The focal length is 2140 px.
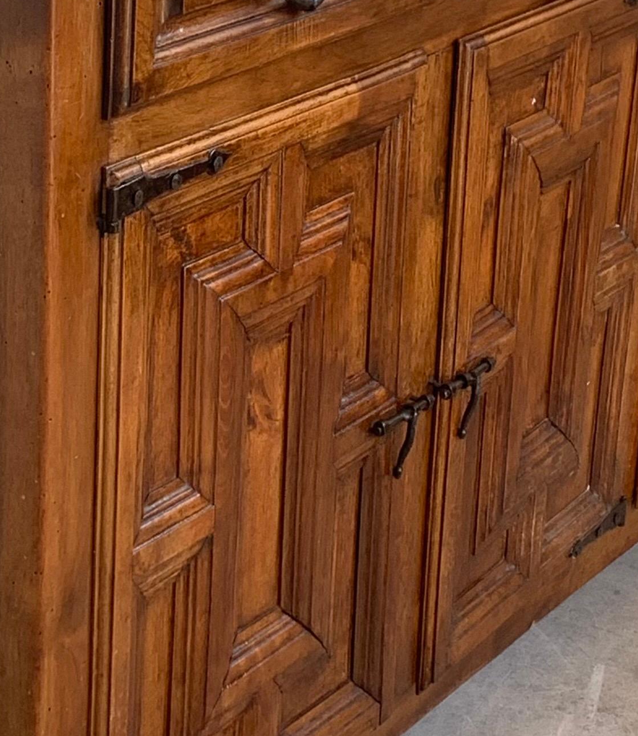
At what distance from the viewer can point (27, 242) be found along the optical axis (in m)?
1.57

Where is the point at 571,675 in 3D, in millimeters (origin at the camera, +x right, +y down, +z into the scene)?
(318, 387, 2718)

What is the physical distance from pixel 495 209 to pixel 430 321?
150 mm

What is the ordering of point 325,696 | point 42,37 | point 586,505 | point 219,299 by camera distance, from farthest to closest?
point 586,505
point 325,696
point 219,299
point 42,37

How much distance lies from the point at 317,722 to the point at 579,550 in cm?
57

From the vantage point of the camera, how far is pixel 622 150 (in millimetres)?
2417

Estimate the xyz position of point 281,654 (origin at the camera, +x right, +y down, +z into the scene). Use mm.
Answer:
(-35, 270, 2029)

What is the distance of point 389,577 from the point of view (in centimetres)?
216

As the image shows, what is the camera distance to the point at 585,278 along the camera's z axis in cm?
240

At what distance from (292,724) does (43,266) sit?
0.69m

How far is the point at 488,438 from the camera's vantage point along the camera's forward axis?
230 centimetres

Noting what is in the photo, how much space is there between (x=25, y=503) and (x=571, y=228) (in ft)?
2.94

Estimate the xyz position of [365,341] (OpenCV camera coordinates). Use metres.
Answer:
(0.04, -0.02, 2.02)

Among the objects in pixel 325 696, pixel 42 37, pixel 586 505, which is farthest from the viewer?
pixel 586 505

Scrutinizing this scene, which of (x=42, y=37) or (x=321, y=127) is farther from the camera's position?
(x=321, y=127)

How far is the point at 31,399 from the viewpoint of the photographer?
1617 millimetres

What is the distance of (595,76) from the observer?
2.30 m

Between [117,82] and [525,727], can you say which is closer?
[117,82]

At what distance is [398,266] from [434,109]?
0.15 m

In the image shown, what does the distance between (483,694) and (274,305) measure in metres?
0.96

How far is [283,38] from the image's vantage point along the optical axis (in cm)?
175

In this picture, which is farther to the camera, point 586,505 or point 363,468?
point 586,505

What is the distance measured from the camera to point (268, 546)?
1.97 metres
